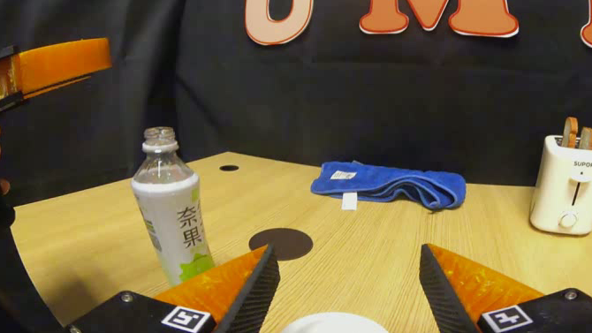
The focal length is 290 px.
the wooden table located at x=486, y=234 camera range:
14 inches
the dark round coaster located at x=280, y=244 ↔ the white toaster located at x=568, y=185 distance:
17 inches
the folded blue cloth located at x=390, y=185 to the wooden table located at x=486, y=234 dist:
9 inches
the white toaster located at x=568, y=185 camera distance:
10 inches
depth gap the folded blue cloth located at x=390, y=185 vs the dark round coaster located at x=280, y=244:
5 inches
depth at the surface at x=436, y=149:
22 inches
